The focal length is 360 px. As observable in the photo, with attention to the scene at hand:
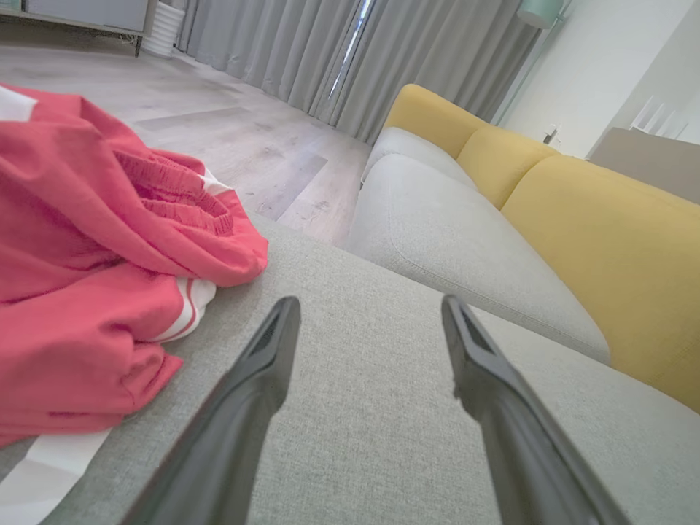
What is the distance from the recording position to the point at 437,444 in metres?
0.236

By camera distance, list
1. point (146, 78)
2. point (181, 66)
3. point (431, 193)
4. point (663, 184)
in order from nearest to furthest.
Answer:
point (431, 193) < point (663, 184) < point (146, 78) < point (181, 66)

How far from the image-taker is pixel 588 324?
73.5 cm

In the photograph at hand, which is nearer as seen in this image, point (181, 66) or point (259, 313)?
point (259, 313)

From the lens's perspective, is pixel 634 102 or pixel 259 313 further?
pixel 634 102

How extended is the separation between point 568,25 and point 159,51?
10.116 feet

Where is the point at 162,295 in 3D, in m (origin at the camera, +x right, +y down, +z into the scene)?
(-0.100, 0.018, 0.194)

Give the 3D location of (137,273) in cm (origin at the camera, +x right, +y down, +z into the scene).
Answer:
(-12.0, 0.7, 20.5)

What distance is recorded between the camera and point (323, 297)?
33.0 cm

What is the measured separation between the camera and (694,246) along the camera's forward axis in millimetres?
690

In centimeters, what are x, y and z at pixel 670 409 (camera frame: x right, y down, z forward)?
(47.0, 21.5, 47.3)

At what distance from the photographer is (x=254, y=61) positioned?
3380 millimetres

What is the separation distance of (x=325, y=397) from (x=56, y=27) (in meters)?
3.022

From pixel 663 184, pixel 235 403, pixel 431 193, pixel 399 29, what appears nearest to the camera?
pixel 235 403

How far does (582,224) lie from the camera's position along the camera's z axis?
3.451 ft

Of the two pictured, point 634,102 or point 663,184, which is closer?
point 663,184

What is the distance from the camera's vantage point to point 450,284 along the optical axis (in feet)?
2.079

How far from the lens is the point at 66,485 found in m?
0.145

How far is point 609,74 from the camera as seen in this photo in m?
1.807

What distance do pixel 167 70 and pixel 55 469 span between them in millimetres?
2990

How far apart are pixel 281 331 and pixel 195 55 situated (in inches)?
160.99

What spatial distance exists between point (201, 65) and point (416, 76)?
1.901 m

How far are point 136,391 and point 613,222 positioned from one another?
114.1cm
